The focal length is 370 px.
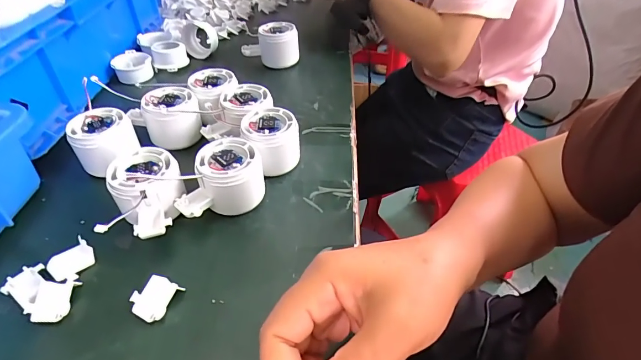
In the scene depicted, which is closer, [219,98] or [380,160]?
[219,98]

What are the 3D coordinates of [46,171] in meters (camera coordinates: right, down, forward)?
(-0.279, -0.009, 0.379)

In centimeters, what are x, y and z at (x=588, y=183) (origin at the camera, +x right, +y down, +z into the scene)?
(19.0, 0.3, 26.3)

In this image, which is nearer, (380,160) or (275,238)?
(275,238)

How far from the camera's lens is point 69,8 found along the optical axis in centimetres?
41.1

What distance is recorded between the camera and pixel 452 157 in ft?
2.58

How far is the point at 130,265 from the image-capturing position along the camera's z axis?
302 mm

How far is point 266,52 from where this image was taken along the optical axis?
0.55m

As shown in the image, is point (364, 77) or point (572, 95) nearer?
point (572, 95)

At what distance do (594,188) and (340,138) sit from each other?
250mm

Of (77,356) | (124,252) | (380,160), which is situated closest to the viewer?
(77,356)

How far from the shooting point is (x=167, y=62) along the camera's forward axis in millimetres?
543

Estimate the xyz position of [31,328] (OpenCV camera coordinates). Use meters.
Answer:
(-0.207, 0.106, 0.266)

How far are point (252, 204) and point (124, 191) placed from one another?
0.11 m

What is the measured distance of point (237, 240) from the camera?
329mm

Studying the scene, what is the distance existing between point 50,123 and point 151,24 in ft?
0.95

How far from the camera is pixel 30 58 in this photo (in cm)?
38.1

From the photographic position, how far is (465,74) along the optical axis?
2.185 feet

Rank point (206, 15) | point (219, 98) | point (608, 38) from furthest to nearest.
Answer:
point (608, 38)
point (206, 15)
point (219, 98)

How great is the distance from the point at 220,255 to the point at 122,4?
0.43 m

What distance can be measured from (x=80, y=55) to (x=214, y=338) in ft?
1.32

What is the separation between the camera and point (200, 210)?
32.0cm

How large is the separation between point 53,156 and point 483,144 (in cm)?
75.4
